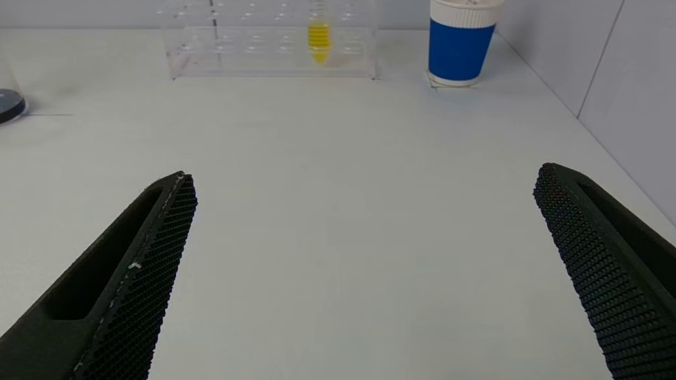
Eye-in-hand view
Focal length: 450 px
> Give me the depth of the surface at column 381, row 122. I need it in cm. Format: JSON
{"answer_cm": 44.2}
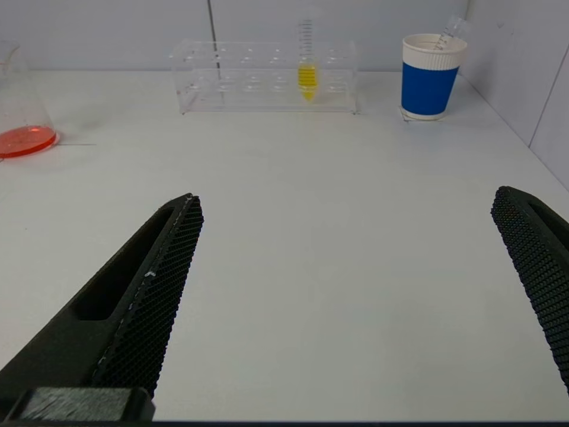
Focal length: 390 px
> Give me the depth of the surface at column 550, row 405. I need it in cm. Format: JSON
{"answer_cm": 20.0}
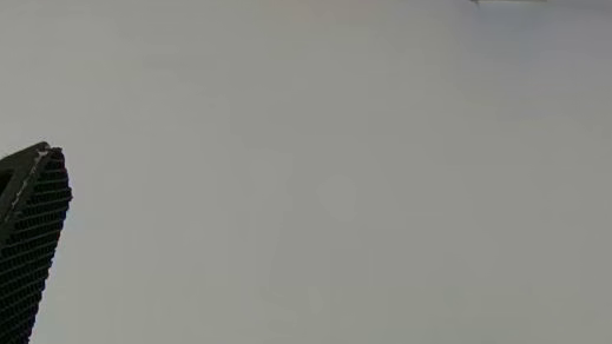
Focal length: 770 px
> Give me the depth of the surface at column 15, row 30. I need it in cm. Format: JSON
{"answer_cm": 46.4}
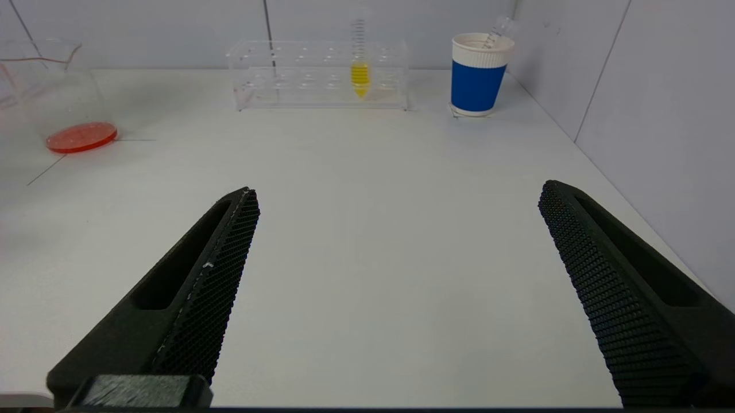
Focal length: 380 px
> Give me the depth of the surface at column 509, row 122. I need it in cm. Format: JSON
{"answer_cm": 49.4}
